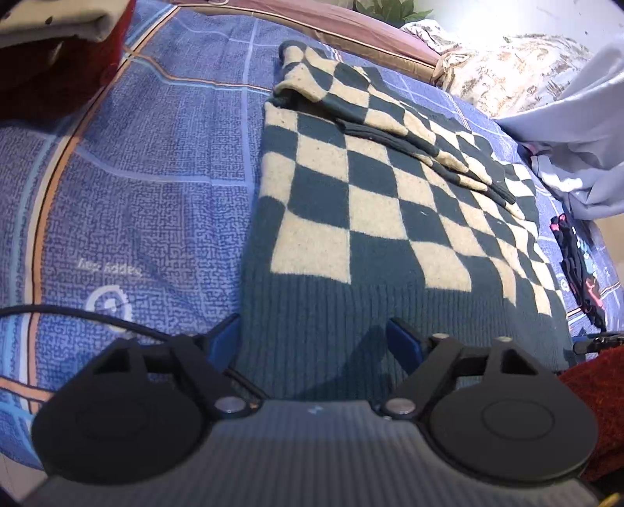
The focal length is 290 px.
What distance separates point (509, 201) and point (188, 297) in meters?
0.443

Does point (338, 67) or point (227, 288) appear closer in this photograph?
point (227, 288)

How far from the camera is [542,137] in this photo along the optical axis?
55.5 centimetres

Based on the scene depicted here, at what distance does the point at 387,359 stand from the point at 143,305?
138 mm

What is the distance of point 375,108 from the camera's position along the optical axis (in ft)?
1.048

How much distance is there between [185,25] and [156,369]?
0.462 metres

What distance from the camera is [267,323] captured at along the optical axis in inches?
5.66

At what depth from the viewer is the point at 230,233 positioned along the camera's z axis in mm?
182

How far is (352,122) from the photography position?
0.951 feet

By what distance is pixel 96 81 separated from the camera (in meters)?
0.119

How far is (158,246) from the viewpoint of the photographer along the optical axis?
155 mm

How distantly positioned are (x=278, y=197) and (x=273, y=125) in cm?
9.6

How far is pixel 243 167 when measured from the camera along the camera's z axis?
0.724 feet

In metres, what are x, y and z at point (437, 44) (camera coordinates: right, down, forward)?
(0.720, -1.166, 1.229)

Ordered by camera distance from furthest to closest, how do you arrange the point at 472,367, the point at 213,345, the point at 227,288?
1. the point at 227,288
2. the point at 213,345
3. the point at 472,367

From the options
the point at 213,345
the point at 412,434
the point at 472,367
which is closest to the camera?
the point at 412,434

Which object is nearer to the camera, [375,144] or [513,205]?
[375,144]

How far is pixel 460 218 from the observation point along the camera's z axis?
276 mm

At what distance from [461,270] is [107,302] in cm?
23.8

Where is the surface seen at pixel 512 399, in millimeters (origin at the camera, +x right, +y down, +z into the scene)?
(49, 37, 51)

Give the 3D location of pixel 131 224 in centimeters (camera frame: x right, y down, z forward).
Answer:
(-11.0, -1.5, 15.3)

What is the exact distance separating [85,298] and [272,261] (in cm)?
10.7

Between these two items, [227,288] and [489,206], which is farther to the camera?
[489,206]
